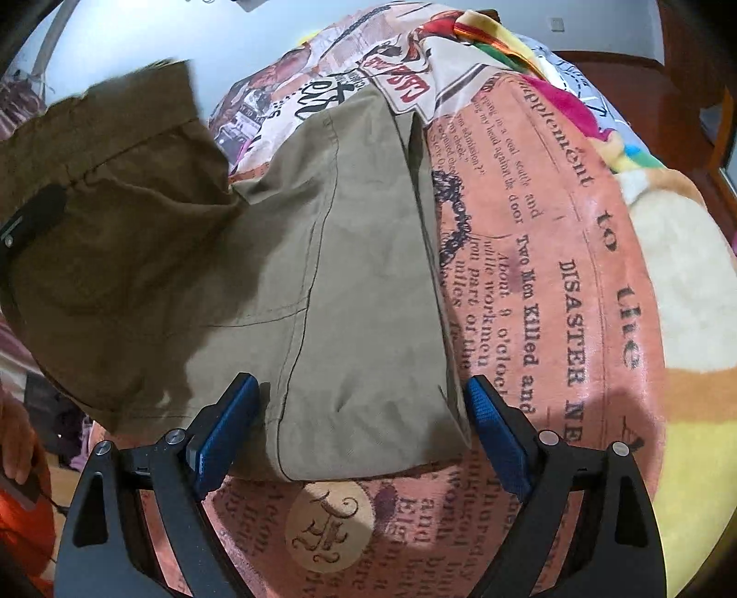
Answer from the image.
Operator: what is distance of the newspaper-print cover seen at [543, 257] to the camera
Options: 7.0 cm | 12.9 cm
Robot: 12.9 cm
Operator: Which is the more faraway one, the spot at [381, 274] or the spot at [519, 165]?
Options: the spot at [519, 165] | the spot at [381, 274]
Robot: the spot at [519, 165]
Operator: What distance is there between the newspaper-print cover seen at [543, 257] and the spot at [381, 274]?
Options: 5.0 cm | 15.9 cm | 8.9 cm | 2.8 cm
Robot: 8.9 cm
Operator: I want to know how far the spot at [331, 412] is from the spot at [364, 200].
Options: 17.3 cm | 24.5 cm | 12.2 cm
Robot: 12.2 cm
